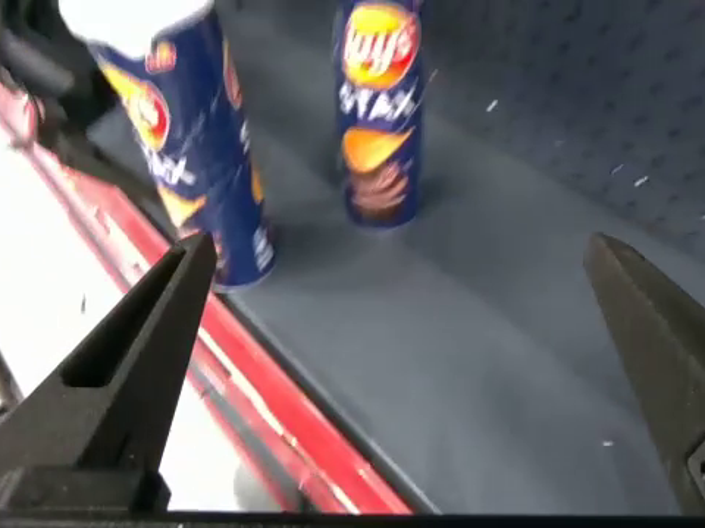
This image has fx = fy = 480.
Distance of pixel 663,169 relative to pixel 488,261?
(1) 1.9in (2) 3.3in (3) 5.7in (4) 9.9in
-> 3
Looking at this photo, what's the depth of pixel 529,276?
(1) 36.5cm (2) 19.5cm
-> 1
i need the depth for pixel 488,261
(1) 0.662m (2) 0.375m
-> 2
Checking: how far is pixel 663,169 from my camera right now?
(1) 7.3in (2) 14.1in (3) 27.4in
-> 2
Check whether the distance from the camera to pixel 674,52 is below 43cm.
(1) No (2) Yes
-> 2
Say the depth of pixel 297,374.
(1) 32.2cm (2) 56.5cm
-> 1
